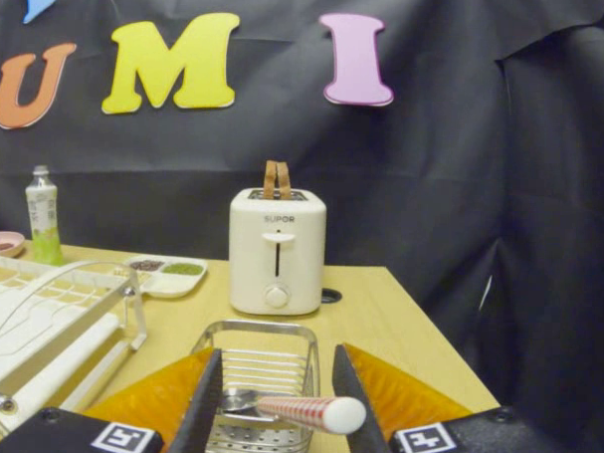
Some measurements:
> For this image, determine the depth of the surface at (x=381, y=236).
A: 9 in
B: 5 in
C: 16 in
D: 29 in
D
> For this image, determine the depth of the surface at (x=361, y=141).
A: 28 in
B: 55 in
A
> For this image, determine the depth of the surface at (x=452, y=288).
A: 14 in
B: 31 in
B
